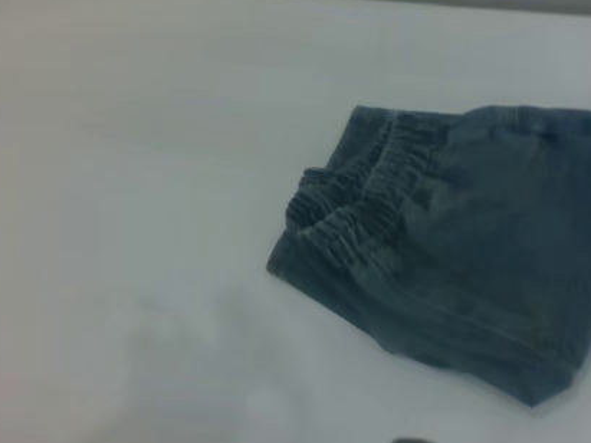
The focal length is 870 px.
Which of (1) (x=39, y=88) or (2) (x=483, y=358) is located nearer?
(2) (x=483, y=358)

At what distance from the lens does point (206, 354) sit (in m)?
0.69

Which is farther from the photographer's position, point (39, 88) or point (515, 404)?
point (39, 88)

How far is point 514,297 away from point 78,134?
0.49 m

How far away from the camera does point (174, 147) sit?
33.06 inches

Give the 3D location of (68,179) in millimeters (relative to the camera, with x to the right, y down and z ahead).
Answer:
(-218, -40, 862)

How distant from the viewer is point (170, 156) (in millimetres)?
835

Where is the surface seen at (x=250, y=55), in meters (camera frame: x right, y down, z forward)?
(-0.044, -0.164, 0.878)

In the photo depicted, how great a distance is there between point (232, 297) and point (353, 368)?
12.9 cm

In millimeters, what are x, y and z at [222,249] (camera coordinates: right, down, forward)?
(-63, 24, 749)

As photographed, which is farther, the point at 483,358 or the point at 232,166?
the point at 232,166

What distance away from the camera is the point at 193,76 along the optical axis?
2.909ft

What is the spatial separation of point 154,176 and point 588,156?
39.2 cm

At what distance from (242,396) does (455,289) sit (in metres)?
0.18

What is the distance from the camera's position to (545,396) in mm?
568

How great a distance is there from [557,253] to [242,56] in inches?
15.85

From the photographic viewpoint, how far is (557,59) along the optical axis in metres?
0.75

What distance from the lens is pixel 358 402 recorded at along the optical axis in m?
0.63

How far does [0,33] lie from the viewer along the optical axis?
1.03 meters

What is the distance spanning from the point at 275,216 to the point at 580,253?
0.26 metres

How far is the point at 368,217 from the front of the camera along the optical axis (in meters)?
0.66
